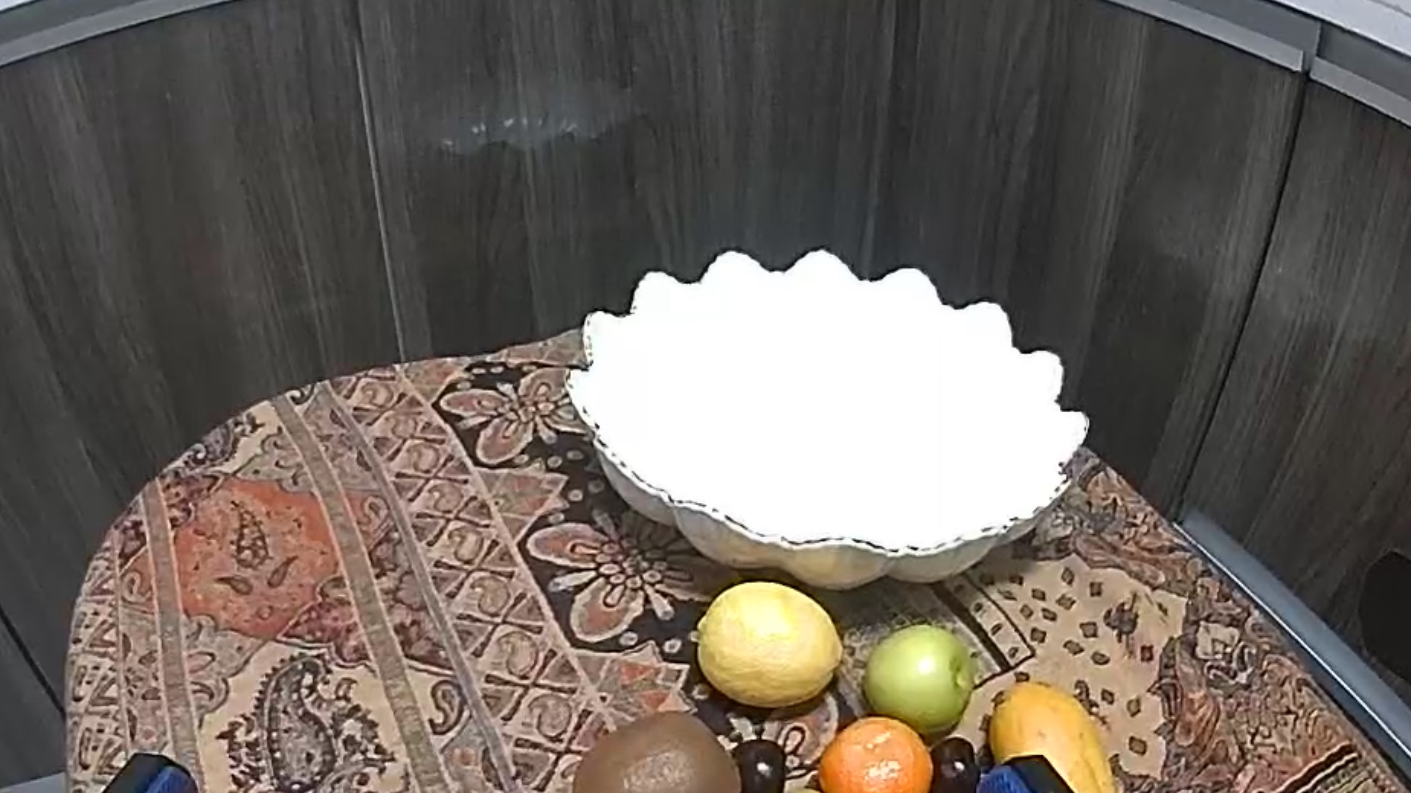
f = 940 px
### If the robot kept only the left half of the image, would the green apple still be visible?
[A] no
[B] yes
[A] no

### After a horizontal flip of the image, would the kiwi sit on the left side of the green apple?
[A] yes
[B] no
[B] no

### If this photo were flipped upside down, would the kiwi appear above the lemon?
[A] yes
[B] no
[A] yes

